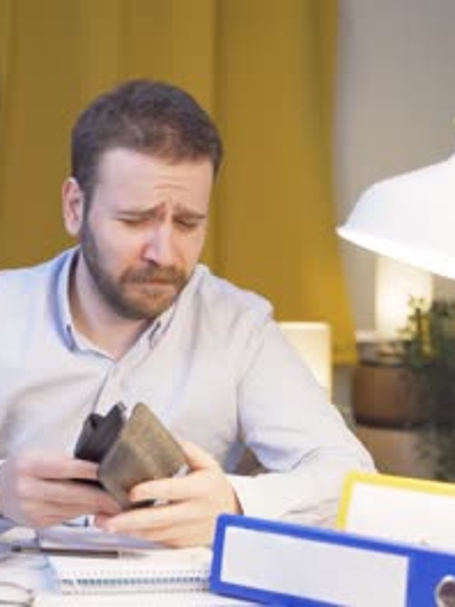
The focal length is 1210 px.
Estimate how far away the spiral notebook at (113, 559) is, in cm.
125.1
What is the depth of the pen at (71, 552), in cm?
137.1
